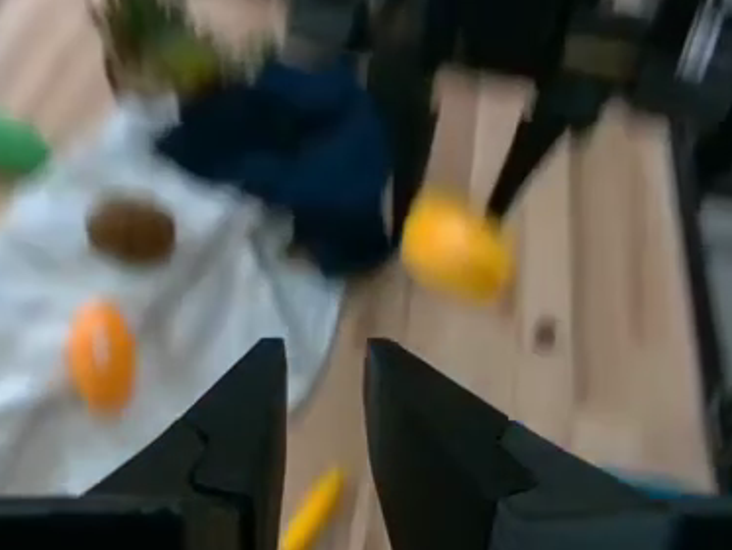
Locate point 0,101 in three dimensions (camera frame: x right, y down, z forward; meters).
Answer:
(-0.346, -0.165, 0.556)

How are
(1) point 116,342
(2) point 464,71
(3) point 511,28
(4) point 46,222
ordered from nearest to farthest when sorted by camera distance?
1. (3) point 511,28
2. (2) point 464,71
3. (1) point 116,342
4. (4) point 46,222

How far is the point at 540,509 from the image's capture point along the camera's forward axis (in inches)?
2.26

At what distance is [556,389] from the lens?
49.4 centimetres

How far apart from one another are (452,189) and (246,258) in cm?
20.5

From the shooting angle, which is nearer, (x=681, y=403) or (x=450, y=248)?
(x=450, y=248)

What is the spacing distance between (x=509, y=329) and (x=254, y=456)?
468 millimetres

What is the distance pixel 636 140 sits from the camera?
663 mm

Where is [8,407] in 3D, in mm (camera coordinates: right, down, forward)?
(-229, 86, 382)

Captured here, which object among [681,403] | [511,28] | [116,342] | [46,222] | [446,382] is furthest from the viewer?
[681,403]

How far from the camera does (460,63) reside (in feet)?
0.937

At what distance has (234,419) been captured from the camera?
73mm

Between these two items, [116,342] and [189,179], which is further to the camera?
[189,179]

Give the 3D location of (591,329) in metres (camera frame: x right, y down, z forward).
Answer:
(0.174, 0.042, 0.530)

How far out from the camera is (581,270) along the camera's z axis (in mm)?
561

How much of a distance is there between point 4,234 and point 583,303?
0.457 m

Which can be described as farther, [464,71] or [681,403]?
[681,403]

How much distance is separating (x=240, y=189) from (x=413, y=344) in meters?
0.182

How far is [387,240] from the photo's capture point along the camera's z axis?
19.98 inches

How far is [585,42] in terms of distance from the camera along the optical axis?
27.0cm

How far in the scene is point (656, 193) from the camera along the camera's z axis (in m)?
0.624

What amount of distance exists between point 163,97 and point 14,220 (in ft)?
0.520

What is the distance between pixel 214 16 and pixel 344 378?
0.435 meters
